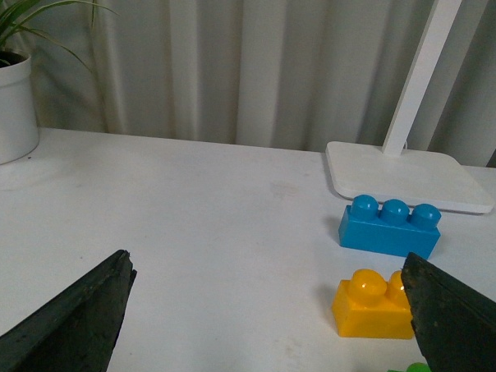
The remaining forward travel before the fingers are even with the yellow block is 10.6cm.
In the wrist view, the vertical jog that puts the tool tip in line with the yellow block is 14.0cm down.
For the fingers to line up with the yellow block, the hand should shift 10.2cm right.
